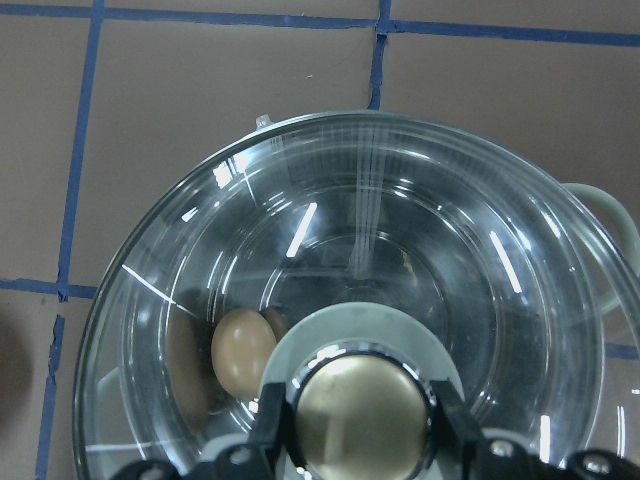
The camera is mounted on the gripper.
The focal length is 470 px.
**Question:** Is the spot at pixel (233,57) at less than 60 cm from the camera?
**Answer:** yes

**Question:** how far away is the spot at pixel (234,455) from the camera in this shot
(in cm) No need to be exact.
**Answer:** around 11 cm

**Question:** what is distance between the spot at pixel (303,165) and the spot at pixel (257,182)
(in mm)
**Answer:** around 26 mm

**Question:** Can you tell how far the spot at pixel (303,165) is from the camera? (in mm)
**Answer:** around 248 mm

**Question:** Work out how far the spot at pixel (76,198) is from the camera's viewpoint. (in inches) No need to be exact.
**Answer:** around 15 in

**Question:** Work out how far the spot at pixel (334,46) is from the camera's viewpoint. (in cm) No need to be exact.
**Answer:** around 38 cm

